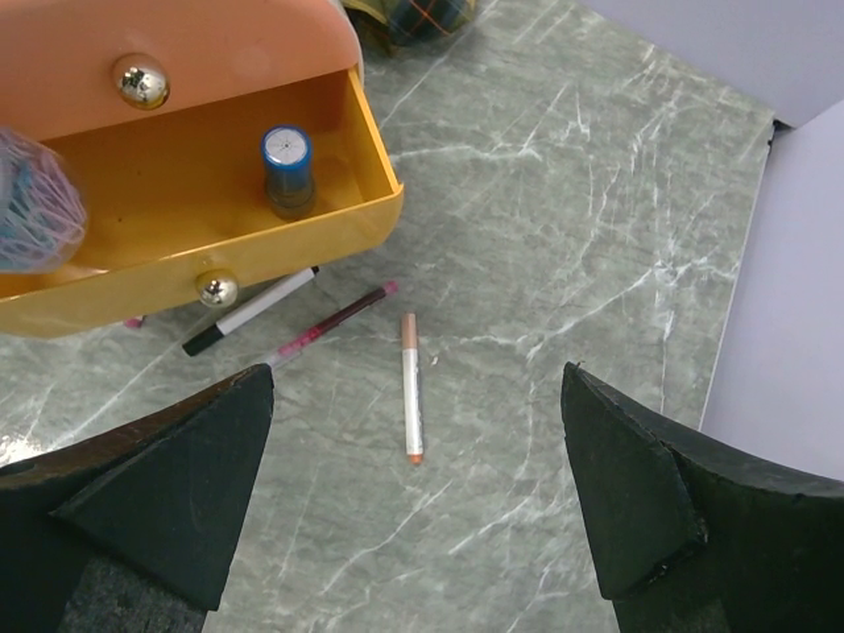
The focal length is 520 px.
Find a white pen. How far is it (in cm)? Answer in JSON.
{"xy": [409, 323], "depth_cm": 44.2}
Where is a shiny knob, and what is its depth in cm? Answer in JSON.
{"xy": [141, 82], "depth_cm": 22.3}
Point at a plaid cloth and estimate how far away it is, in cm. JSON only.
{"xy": [388, 23], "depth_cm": 44.4}
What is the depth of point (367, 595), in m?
0.399
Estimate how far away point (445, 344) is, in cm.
45.2
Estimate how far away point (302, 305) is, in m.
0.433
